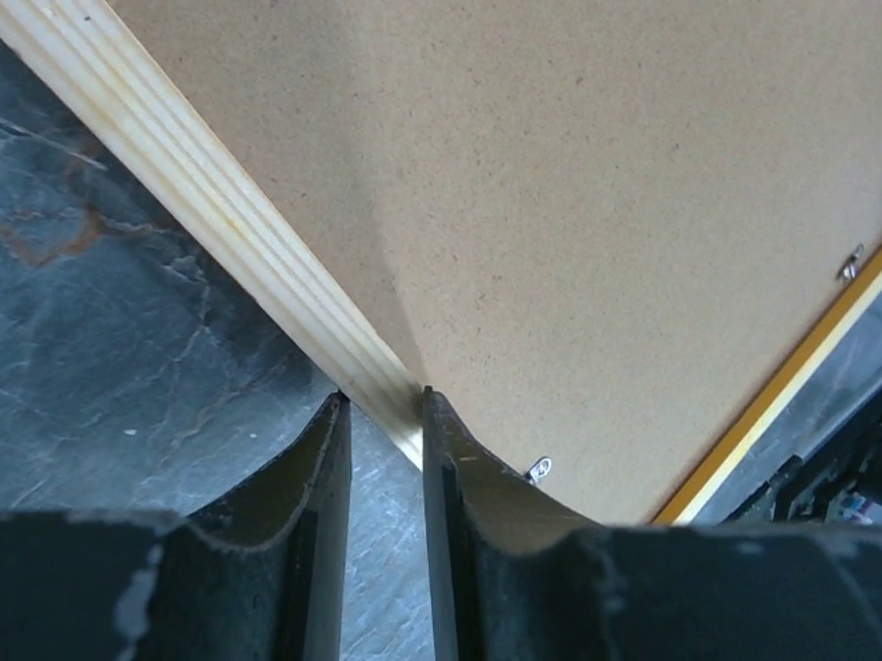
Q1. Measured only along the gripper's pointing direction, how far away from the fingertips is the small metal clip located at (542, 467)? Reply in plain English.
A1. The forward distance from the fingertips along the gripper's pointing direction to the small metal clip located at (542, 467) is 1.8 cm.

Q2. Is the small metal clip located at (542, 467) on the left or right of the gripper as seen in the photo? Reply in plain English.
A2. Aligning the TCP with the small metal clip located at (542, 467) requires a shift to the right.

